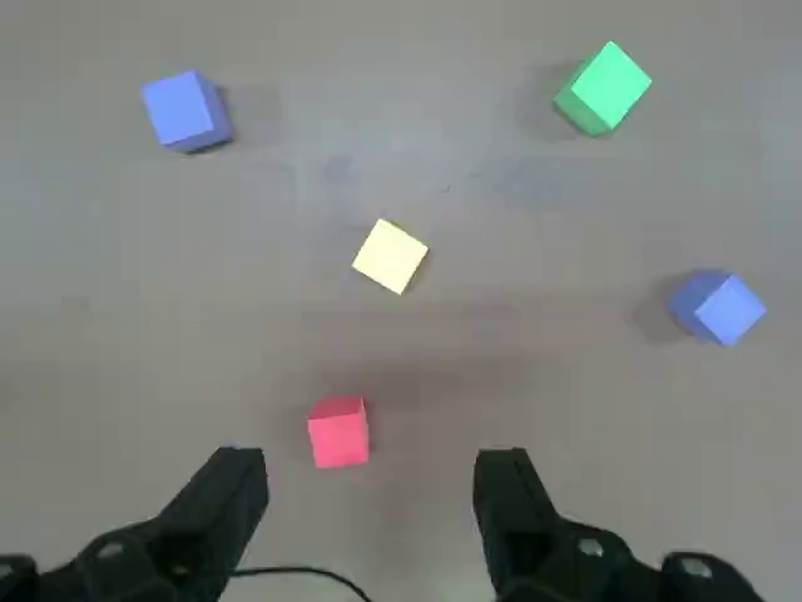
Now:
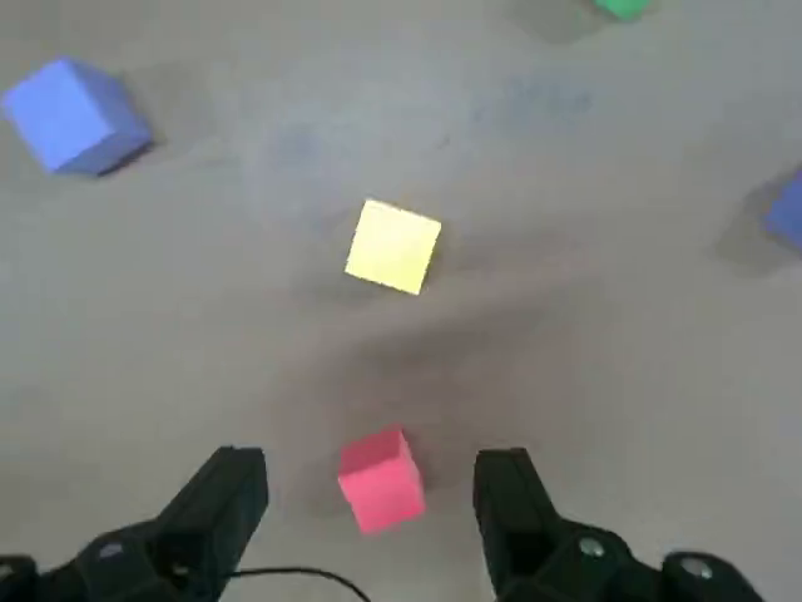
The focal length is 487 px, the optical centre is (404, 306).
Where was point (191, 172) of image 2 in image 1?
[255, 167]
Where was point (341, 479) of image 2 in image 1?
[309, 422]
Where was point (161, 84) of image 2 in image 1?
[250, 100]
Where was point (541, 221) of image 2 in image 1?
[504, 265]
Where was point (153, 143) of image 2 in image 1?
[233, 140]
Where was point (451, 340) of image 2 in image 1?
[417, 338]
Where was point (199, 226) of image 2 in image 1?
[251, 208]
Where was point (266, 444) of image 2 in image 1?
[256, 385]
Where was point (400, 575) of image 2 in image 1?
[334, 516]
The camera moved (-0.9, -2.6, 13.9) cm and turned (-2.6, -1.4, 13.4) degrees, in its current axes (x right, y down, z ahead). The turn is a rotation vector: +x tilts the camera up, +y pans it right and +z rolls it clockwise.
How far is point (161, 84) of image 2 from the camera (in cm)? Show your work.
Match in image 1: (250, 100)
Lens distortion: small
Without the rotation = (250, 100) rotated by (2.6, 1.4, -13.4) degrees = (214, 116)
Shift in x = 214 − 161 = 53 px
Pixels from centre = 214 − 404 = -190 px
Depth = (focal length × move right − pixels from centre × move ahead) / shift = (487 × (-0.9) − (-190) × 13.9) / 53 = (-438.3 − (-2641)) / 53 = 2202.7 / 53 = 41.6 cm
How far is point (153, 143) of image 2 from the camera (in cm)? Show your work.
Match in image 1: (233, 140)
Lens distortion: small
Without the rotation = (233, 140) rotated by (2.6, 1.4, -13.4) degrees = (207, 160)
Shift in x = 207 − 153 = 54 px
Pixels from centre = 207 − 404 = -197 px
Depth = (focal length × move right − pixels from centre × move ahead) / shift = (487 × (-0.9) − (-197) × 13.9) / 54 = (-438.3 − (-2738.3)) / 54 = 2300 / 54 = 42.6 cm
